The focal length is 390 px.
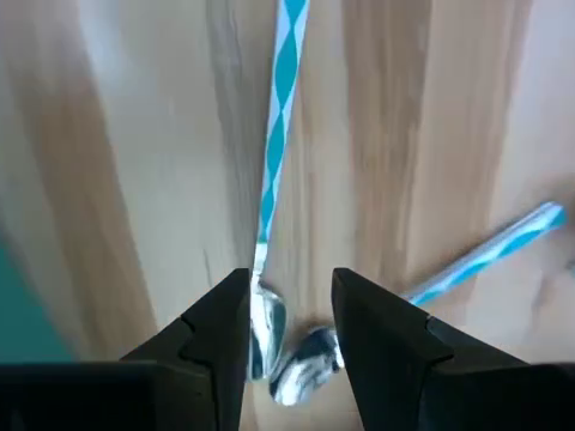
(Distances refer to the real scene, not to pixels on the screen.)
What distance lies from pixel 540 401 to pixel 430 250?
0.569ft

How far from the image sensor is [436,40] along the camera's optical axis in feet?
0.53

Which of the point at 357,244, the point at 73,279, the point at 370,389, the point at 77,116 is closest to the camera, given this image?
the point at 370,389

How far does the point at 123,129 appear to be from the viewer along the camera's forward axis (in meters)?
0.15

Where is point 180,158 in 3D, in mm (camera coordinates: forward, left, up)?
(159, 45, 24)

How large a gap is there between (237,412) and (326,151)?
117 mm

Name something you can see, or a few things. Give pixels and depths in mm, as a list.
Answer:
- teal spoon (274, 190): 167 mm

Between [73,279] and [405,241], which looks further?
[405,241]

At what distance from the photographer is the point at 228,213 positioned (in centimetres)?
17.3

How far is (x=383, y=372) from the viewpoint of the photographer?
2.96 inches

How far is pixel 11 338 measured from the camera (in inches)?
6.80

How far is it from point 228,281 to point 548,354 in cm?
26.3

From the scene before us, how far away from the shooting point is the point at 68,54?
0.14 metres

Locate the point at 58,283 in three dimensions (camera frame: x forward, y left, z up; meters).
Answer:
(0.168, 0.105, -0.031)

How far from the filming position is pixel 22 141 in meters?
0.14

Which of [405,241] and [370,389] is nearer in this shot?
[370,389]

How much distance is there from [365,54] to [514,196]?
4.33 inches

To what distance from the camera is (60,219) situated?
6.20 inches
